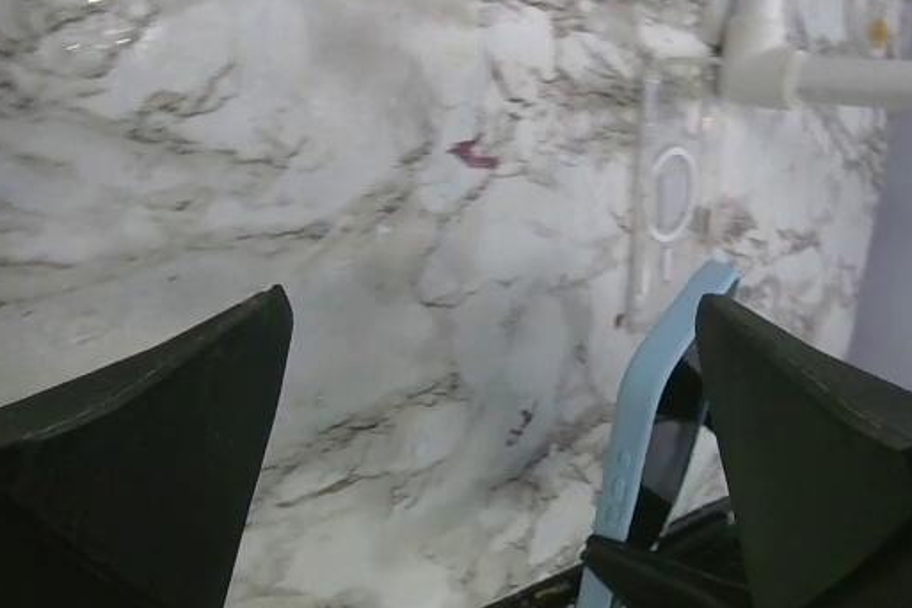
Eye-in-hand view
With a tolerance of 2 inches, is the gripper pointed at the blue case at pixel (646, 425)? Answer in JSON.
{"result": false}
